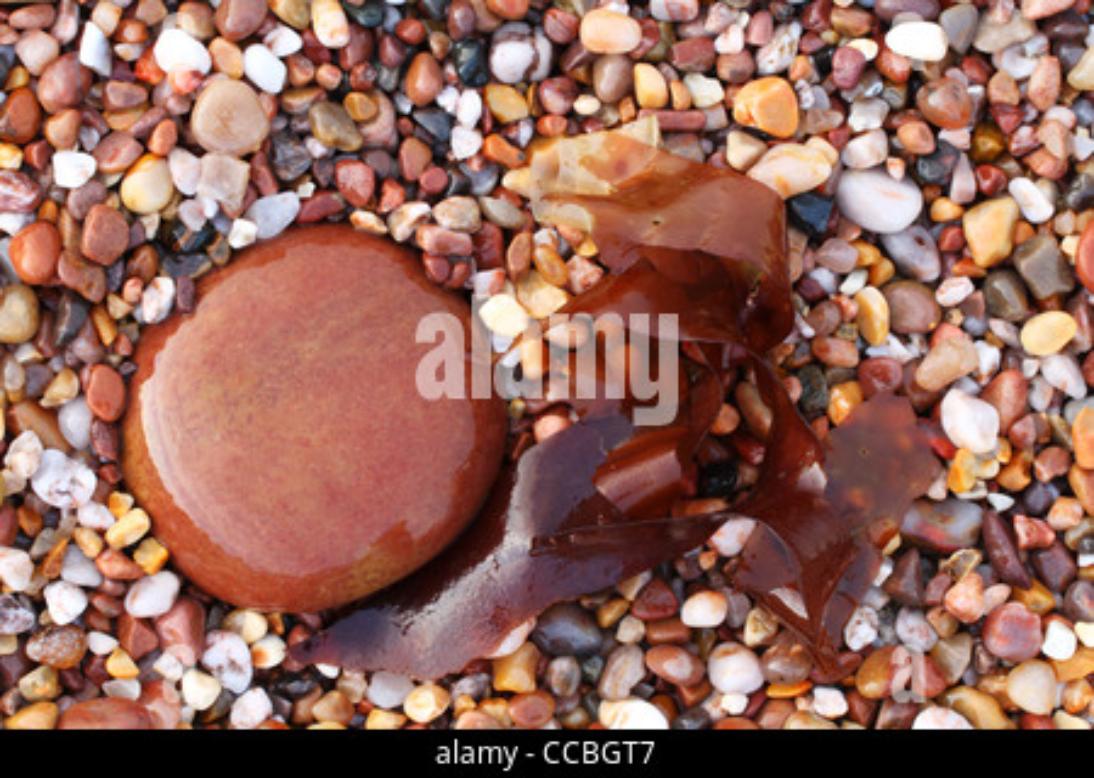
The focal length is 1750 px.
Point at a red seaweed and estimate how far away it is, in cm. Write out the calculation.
Location: (647, 470)
Edge pixels: (443, 674), (784, 217)
Size in the image = sqrt((784 - 443)^2 + (674 - 217)^2) = 570 px
Real size ≈ 14.6 cm
Depth = focal length * real size / size in the image = 1750 * 14.6 / 570 = 44.8 cm
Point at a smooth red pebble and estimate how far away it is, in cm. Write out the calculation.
Location: (307, 426)
Edge pixels: (254, 606), (361, 237)
Size in the image = sqrt((361 - 254)^2 + (606 - 237)^2) = 384 px
Real size ≈ 9.8 cm
Depth = focal length * real size / size in the image = 1750 * 9.8 / 384 = 44.7 cm
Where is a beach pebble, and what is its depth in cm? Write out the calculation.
Location: (878, 200)
Edge pixels: (837, 188), (920, 210)
Size in the image = sqrt((920 - 837)^2 + (210 - 188)^2) = 86 px
Real size ≈ 2.3 cm
Depth = focal length * real size / size in the image = 1750 * 2.3 / 86 = 46.8 cm
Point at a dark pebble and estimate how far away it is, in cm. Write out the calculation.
Location: (1002, 550)
Edge pixels: (985, 514), (1022, 587)
Size in the image = sqrt((1022 - 985)^2 + (587 - 514)^2) = 82 px
Real size ≈ 2.1 cm
Depth = focal length * real size / size in the image = 1750 * 2.1 / 82 = 44.8 cm
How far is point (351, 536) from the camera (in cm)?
44.8
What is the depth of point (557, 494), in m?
0.451
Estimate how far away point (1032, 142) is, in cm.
46.5
